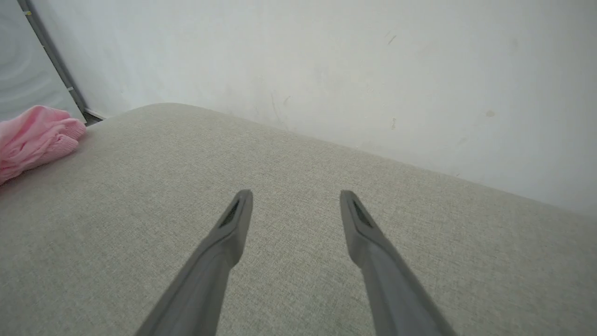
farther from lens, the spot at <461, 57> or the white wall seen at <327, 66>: The white wall seen at <327, 66>
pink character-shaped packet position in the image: Not visible
